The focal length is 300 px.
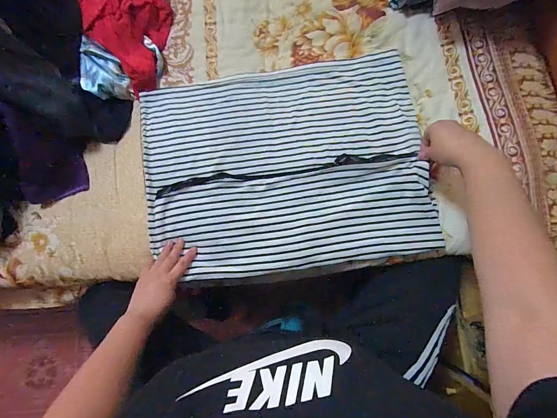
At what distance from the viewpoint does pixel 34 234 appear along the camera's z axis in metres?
0.581

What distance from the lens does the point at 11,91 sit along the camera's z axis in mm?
520

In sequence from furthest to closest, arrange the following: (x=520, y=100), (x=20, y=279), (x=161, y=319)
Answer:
(x=20, y=279)
(x=520, y=100)
(x=161, y=319)

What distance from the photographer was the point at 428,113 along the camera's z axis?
0.551 m

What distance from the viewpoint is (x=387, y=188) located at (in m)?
0.516

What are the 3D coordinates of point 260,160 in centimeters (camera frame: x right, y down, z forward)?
(-3.5, -9.3, 57.4)

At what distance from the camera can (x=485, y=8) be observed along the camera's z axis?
55.0 centimetres

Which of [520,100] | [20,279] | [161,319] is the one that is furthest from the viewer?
[20,279]

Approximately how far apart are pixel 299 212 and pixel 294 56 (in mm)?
328

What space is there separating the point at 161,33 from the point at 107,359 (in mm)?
625

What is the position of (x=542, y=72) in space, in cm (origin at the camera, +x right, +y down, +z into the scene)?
(48.0, -24.8, 53.9)

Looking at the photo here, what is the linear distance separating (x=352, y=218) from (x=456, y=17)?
1.413 feet

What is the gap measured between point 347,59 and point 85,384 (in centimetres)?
67.6

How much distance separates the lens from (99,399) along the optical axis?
0.343m

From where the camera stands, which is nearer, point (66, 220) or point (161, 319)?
point (161, 319)

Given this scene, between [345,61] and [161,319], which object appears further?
[345,61]

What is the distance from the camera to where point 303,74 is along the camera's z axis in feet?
1.967

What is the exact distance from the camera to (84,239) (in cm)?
57.5

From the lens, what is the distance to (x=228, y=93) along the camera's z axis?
60.4 cm

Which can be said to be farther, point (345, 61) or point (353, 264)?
point (345, 61)

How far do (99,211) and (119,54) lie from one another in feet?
1.035

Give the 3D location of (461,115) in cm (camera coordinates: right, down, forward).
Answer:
(33.4, -17.0, 54.0)

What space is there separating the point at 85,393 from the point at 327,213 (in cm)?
43.4
